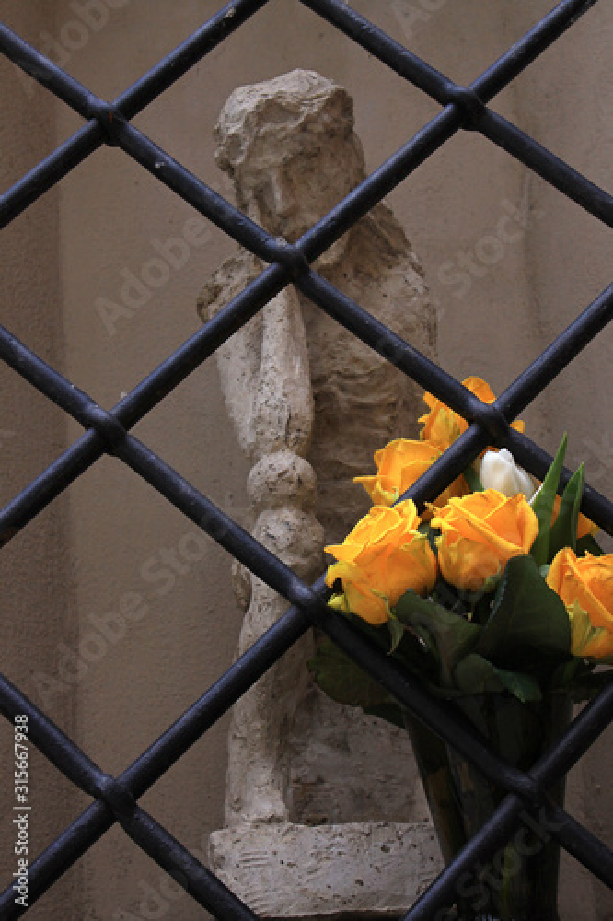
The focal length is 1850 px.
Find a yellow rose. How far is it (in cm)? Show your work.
Location: (381, 562)
Opposite edges: (350, 610), (415, 507)
Size in the image = √((415 − 350)² + (610 − 507)²) = 122 px
Real size ≈ 5.4 cm
Distance = focal length × real size ÷ size in the image = 1850 × 5.4 ÷ 122 = 81.9 cm
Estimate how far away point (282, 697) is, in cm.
120.2
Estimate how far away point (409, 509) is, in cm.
81.9
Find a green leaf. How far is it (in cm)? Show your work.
Location: (547, 505)
Opposite edges: (538, 564), (564, 435)
Size in the image = √((564 − 538)² + (564 − 435)²) = 132 px
Real size ≈ 6.1 cm
Distance = focal length × real size ÷ size in the image = 1850 × 6.1 ÷ 132 = 85.5 cm
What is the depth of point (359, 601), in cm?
82.3
